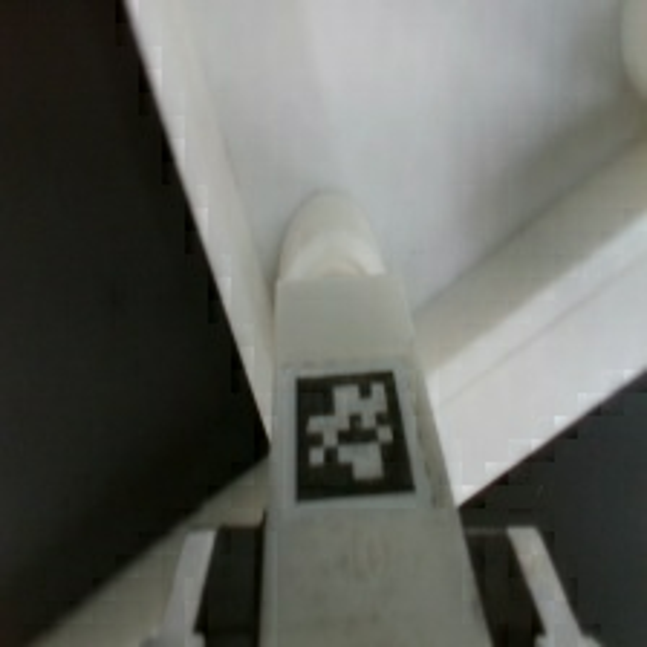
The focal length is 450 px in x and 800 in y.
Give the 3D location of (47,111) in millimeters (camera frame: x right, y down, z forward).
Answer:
(-83, -34, 135)

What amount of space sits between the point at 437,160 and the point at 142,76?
0.090m

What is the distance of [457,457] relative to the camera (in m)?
0.138

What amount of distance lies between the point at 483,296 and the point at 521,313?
0.013 m

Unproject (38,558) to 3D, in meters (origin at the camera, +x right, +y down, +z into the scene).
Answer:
(-0.105, 0.049, 0.166)

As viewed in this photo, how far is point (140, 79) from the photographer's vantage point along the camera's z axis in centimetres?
13.5

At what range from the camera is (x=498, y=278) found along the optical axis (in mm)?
143

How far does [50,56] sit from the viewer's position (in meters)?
0.131

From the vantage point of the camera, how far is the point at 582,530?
0.180 metres

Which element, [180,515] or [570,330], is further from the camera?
[180,515]

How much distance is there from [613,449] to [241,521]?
0.455 ft

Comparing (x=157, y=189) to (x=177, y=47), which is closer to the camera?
(x=177, y=47)

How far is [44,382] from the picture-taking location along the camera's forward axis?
0.152 m

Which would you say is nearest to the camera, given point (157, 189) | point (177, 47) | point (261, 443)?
point (177, 47)

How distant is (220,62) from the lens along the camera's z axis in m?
0.135

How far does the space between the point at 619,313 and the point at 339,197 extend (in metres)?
0.083

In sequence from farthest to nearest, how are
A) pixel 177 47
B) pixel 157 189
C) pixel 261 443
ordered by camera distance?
pixel 261 443, pixel 157 189, pixel 177 47

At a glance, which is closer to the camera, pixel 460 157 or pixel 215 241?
pixel 215 241

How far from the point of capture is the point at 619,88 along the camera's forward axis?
5.66 inches

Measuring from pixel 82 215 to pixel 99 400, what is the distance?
0.118ft

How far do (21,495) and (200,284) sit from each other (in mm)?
79

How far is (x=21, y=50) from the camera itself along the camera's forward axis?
0.428 ft

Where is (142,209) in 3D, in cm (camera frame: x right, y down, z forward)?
(-5.8, -1.9, 14.2)
